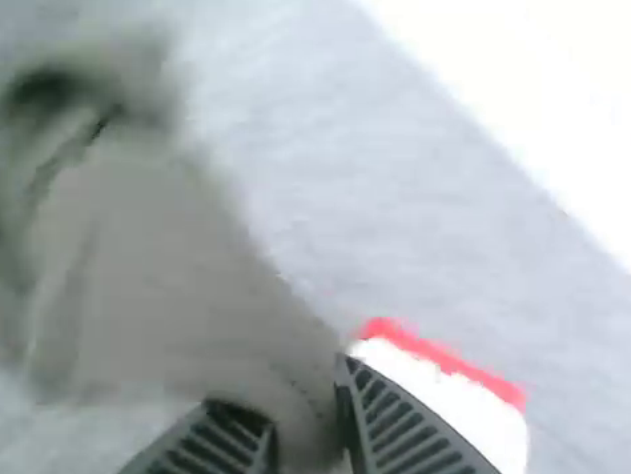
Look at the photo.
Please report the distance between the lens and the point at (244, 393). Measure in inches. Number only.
4.7

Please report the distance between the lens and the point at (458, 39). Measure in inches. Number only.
21.0

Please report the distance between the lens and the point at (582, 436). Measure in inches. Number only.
19.1

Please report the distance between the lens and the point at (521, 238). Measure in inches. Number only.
21.1

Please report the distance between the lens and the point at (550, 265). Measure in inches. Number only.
21.5

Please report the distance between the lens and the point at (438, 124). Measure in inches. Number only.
20.7

